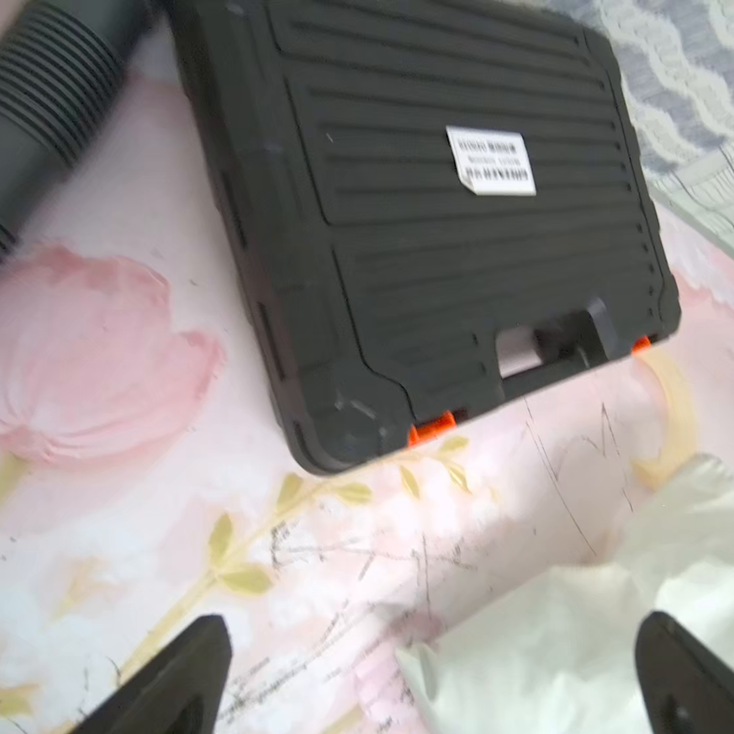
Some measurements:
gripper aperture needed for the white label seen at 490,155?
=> around 4.5 cm
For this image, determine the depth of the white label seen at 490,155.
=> around 30.4 cm
